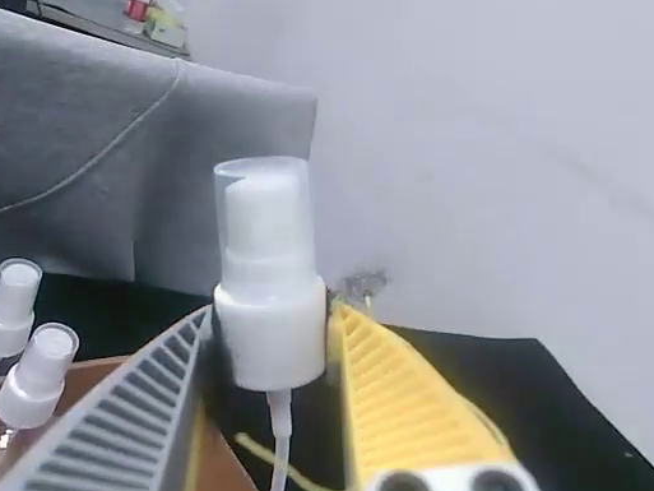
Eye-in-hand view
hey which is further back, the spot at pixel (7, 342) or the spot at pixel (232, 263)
Out of the spot at pixel (7, 342) and the spot at pixel (232, 263), the one further from the camera is the spot at pixel (7, 342).

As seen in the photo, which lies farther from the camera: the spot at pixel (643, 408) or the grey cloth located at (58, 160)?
From the camera's viewpoint, the farther of the spot at pixel (643, 408) and the grey cloth located at (58, 160) is the spot at pixel (643, 408).

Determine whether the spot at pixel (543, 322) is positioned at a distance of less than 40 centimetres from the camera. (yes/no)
no

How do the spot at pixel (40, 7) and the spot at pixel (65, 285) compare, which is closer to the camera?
Looking at the spot at pixel (40, 7) and the spot at pixel (65, 285), the camera sits closer to the spot at pixel (65, 285).

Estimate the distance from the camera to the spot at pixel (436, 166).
From where the picture was taken, the spot at pixel (436, 166) is about 115.7 centimetres away.

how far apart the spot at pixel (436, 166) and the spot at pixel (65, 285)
Going straight from the spot at pixel (436, 166) to the spot at pixel (65, 285) covers 82.3 centimetres.

